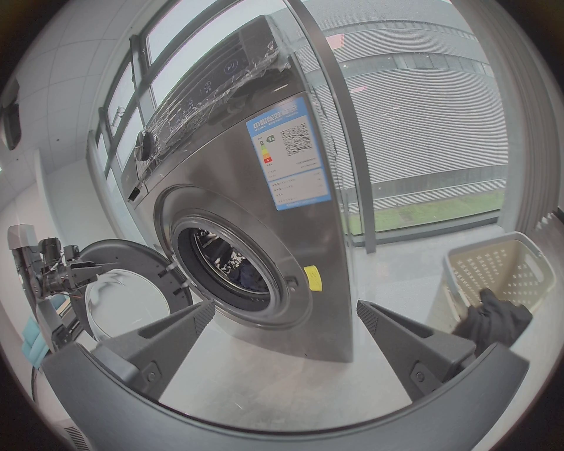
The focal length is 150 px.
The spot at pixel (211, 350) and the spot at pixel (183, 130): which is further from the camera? the spot at pixel (211, 350)
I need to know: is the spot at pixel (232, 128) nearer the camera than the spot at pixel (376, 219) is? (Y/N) Y
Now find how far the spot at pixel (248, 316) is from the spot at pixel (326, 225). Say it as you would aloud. three hundred eighty millimetres
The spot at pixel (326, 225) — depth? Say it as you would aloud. one hundred seventy-seven millimetres
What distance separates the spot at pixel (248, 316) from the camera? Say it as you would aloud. four hundred millimetres
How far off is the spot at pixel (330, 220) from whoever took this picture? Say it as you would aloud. one hundred seventy-two millimetres
